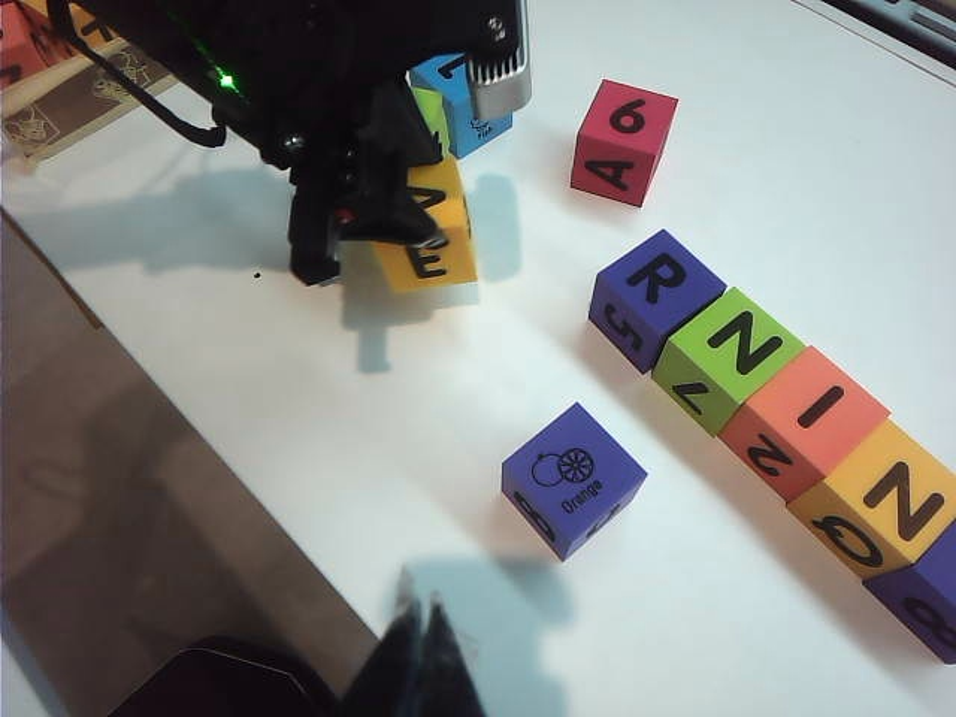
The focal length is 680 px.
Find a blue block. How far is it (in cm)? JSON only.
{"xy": [442, 73], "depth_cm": 45.1}
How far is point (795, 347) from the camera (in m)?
0.353
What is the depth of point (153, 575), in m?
1.094
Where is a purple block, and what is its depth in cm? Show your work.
Pixel: (655, 287)
Opposite edges: (607, 338), (689, 253)
Apparent size = √((689 - 607)² + (338 - 253)²) = 118 px
True size ≈ 6.8 cm
Distance = focal length × true size / apparent size = 680 × 6.8 / 118 = 39.2 cm
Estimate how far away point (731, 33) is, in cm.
53.1
